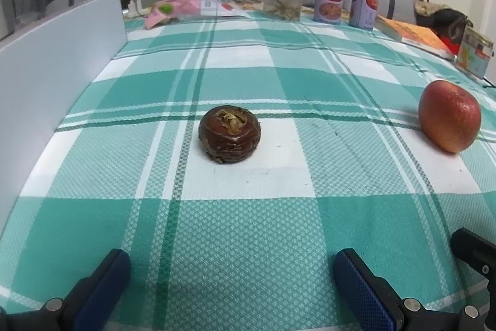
**What is the depth value of the dark brown round fruit seen at (229, 129), in inches? Answer in a sentence.**
The distance from the camera to the dark brown round fruit seen at (229, 129) is 5.7 inches.

**To pick up the dark brown round fruit seen at (229, 129), how wide is it across, in inches? Answer in a sentence.**
The breadth of the dark brown round fruit seen at (229, 129) is about 1.5 inches.

**How distant is the green-and-white checked cloth seen at (229, 315) from the dark brown round fruit seen at (229, 129), in inches? Answer in a sentence.**
A straight line from the dark brown round fruit seen at (229, 129) to the green-and-white checked cloth seen at (229, 315) would be 4.0 inches long.

**How far is the green-and-white checked cloth from me, looking through this camera, in inches? Answer in a sentence.**
Judging by eye, the green-and-white checked cloth is 3.7 inches from the camera.

